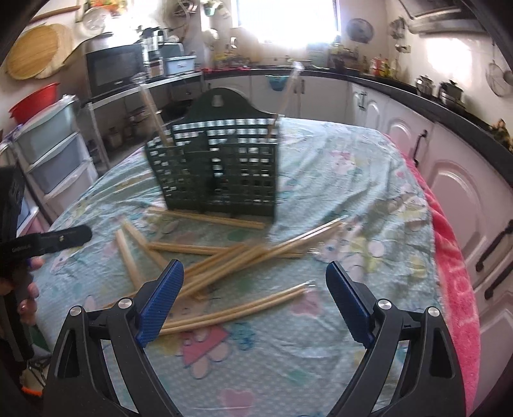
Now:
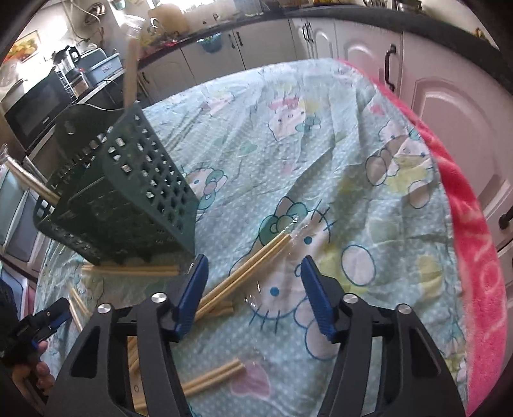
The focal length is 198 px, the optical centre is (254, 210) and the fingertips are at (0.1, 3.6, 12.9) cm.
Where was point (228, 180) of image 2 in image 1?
[302, 187]
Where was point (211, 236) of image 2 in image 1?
[289, 213]
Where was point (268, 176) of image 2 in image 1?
[328, 192]
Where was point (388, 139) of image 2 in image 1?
[403, 192]
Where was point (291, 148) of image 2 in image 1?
[343, 182]
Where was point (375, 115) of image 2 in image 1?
[398, 178]
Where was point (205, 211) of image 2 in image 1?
[285, 200]
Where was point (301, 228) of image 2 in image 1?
[347, 222]
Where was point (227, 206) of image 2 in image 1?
[301, 201]
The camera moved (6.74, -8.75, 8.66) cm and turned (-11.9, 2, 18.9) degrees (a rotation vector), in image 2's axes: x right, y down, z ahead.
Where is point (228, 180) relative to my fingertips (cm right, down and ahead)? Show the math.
In image 1: (302, 187)
Lens distortion: small
Corrected for the turn = (302, 187) rotated by (11.9, -2, -18.9) degrees = (280, 131)
Disparity in x = 280 - 228 = 52 px
Pixels from centre = 280 - 254 = 26 px
Depth = (focal length * move right - pixels from centre * move ahead) / disparity = (198 * 6.74 - 26 * 8.66) / 52 = (1334.52 - 225.16) / 52 = 1109.36 / 52 = 21.3 cm
Right of the camera ≈ -2.9 cm
Down from the camera ≈ -3.4 cm
From the fingertips = (right, down, depth) - fingertips = (-2.9, -3.4, 21.3) - (0.1, 3.6, 12.9) = (-3.0, -7.0, 8.4) cm
Would the fingertips close on that exact spot? no
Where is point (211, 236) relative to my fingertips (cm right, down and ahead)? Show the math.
In image 1: (289, 213)
Lens distortion: small
Corrected for the turn = (289, 213) rotated by (11.9, -2, -18.9) degrees = (275, 162)
Disparity in y = 162 - 236 = -74 px
Pixels from centre = 162 - 210 = -48 px
Depth = (focal length * move down - pixels from centre * move ahead) / disparity = (198 * (-8.75) - (-48) * 8.66) / (-74) = (-1732.5 - (-415.68)) / (-74) = -1316.82 / (-74) = 17.8 cm
Right of the camera ≈ -4.0 cm
Down from the camera ≈ 2.4 cm
From the fingertips = (right, down, depth) - fingertips = (-4.0, 2.4, 17.8) - (0.1, 3.6, 12.9) = (-4.1, -1.2, 4.9) cm
Would the fingertips close on that exact spot? no
